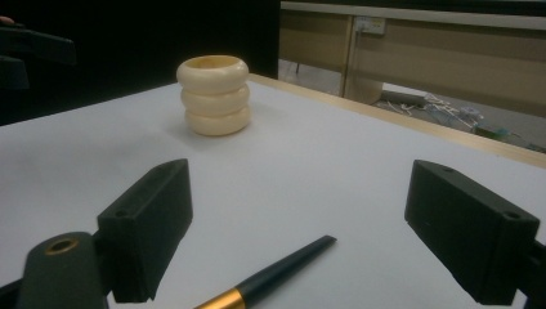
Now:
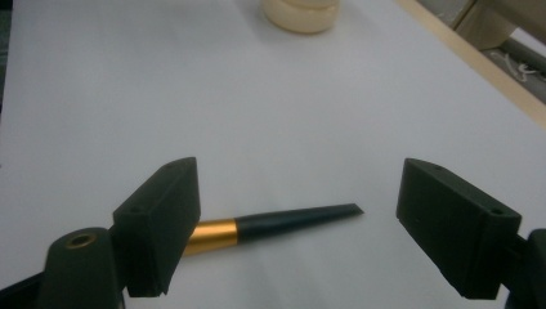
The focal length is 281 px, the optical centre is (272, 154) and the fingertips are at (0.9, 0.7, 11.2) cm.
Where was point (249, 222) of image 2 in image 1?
[248, 284]
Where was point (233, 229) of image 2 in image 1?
[238, 296]
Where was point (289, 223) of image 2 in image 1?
[281, 271]
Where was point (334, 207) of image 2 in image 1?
[312, 244]
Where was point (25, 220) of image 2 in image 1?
out of view
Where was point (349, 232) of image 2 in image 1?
[333, 262]
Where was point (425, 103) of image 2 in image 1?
[347, 146]
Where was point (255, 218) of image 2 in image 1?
[252, 279]
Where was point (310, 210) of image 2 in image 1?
[294, 254]
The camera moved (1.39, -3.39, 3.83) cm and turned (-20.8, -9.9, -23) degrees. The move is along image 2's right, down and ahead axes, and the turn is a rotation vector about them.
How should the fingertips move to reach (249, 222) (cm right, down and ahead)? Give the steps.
Match in image 1: (248, 284)
Lens distortion: small
With the camera's turn undone = (248, 284) rotated by (20.8, 9.9, 23) degrees = (271, 167)
Disparity in y = 167 − 222 = -55 px
Pixels from centre = 167 − 154 = 13 px
Depth = (focal length × move down − pixels from centre × move ahead) ÷ disparity = (281 × (-3.39) − 13 × 3.83) ÷ (-55) = (-952.59 − 49.79) ÷ (-55) = -1002.38 ÷ (-55) = 18.2 cm
Right of the camera = (x − centre x) × depth ÷ focal length = (249 − 272) × 18.2 ÷ 281 = -1.5 cm
Down from the camera = (y − centre y) × depth ÷ focal length = (222 − 154) × 18.2 ÷ 281 = 4.4 cm
From the fingertips = (right, down, depth) − fingertips = (-1.5, 4.4, 18.2) − (0.9, 0.7, 11.2) = (-2.4, 3.7, 7.0) cm
Between the fingers? no
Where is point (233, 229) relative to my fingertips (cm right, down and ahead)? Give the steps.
Match in image 1: (238, 296)
Lens distortion: small
With the camera's turn undone = (238, 296) rotated by (20.8, 9.9, 23) degrees = (259, 172)
Disparity in y = 172 − 229 = -57 px
Pixels from centre = 172 − 154 = 18 px
Depth = (focal length × move down − pixels from centre × move ahead) ÷ disparity = (281 × (-3.39) − 18 × 3.83) ÷ (-57) = (-952.59 − 68.94) ÷ (-57) = -1021.53 ÷ (-57) = 17.9 cm
Right of the camera = (x − centre x) × depth ÷ focal length = (233 − 272) × 17.9 ÷ 281 = -2.5 cm
Down from the camera = (y − centre y) × depth ÷ focal length = (229 − 154) × 17.9 ÷ 281 = 4.8 cm
From the fingertips = (right, down, depth) − fingertips = (-2.5, 4.8, 17.9) − (0.9, 0.7, 11.2) = (-3.4, 4.1, 6.7) cm
Between the fingers? no
